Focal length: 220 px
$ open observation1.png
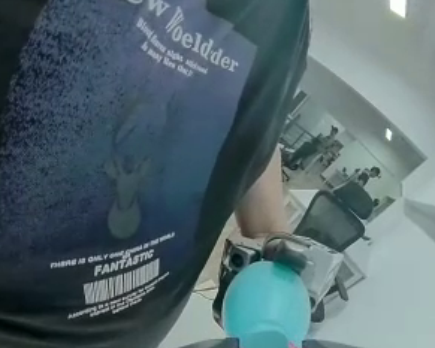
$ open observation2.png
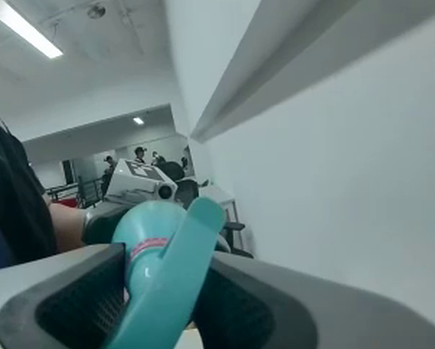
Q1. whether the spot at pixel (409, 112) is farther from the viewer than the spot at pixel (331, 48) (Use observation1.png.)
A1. no

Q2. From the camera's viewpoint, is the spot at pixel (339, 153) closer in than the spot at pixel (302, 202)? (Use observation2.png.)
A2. yes

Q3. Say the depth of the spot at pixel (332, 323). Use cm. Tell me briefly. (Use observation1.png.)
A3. Around 107 centimetres.

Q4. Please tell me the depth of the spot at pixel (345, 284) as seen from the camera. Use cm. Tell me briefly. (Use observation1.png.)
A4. Close to 145 centimetres.

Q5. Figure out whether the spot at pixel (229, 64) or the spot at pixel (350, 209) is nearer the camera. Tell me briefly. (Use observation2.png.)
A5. It's the spot at pixel (350, 209).

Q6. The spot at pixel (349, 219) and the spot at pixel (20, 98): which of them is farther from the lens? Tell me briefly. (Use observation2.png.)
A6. The spot at pixel (20, 98) is the more distant one.

